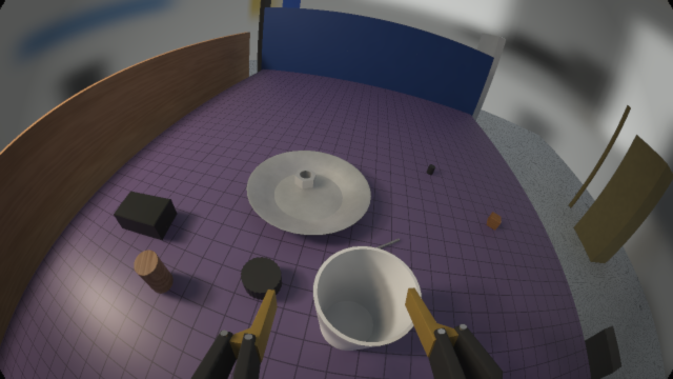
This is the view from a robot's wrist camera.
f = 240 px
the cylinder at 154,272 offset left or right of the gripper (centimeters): 20 left
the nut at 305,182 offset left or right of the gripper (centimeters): 5 left
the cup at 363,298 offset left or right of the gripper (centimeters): 3 right
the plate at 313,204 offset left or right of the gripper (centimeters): 3 left
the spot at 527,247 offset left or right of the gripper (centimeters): 39 right
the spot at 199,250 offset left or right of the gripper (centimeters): 19 left
